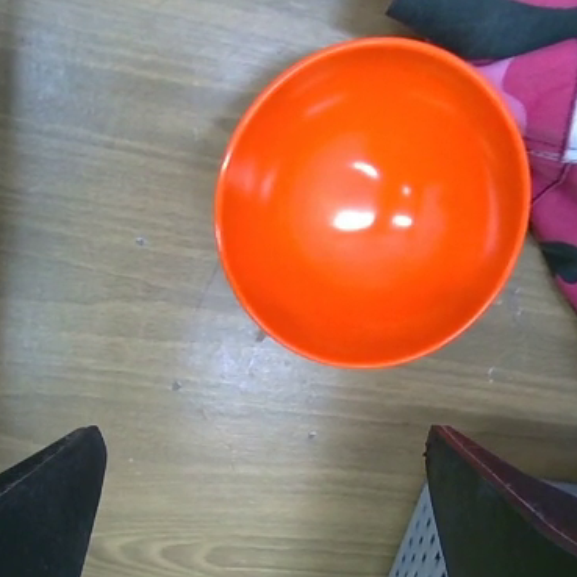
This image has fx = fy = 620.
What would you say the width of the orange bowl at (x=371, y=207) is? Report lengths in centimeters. 11.1cm
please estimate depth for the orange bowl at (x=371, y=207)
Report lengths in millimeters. 237mm
